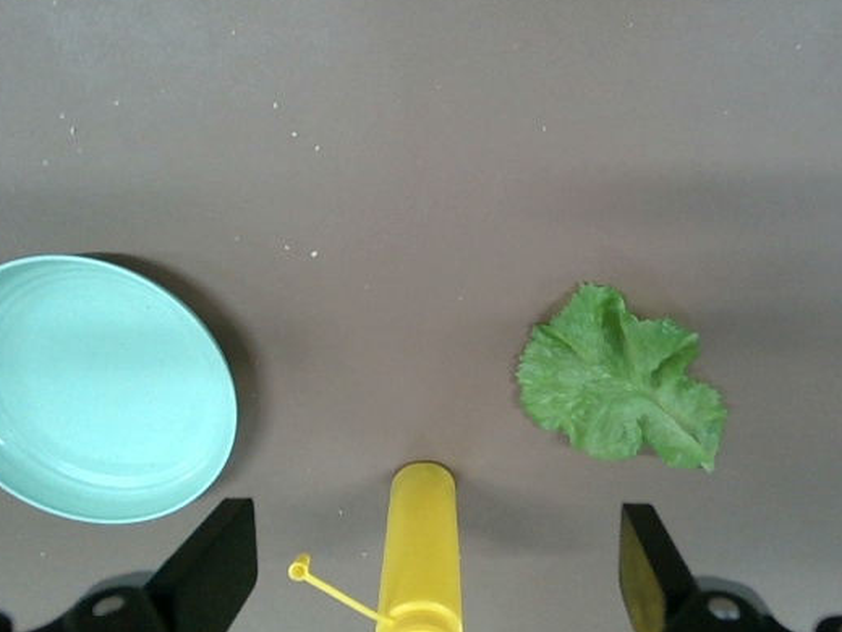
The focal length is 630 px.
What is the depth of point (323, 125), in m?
0.389
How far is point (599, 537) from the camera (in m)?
0.487
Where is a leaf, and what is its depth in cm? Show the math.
Location: (601, 371)
Opposite edges: (531, 334), (721, 437)
Apparent size = √((721 - 531)² + (437 - 334)²) = 216 px
True size ≈ 16.0 cm
Depth = focal length · true size / apparent size = 630 · 16.0 / 216 = 46.7 cm
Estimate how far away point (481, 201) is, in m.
0.405
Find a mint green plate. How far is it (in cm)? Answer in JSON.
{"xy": [101, 392], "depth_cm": 43.8}
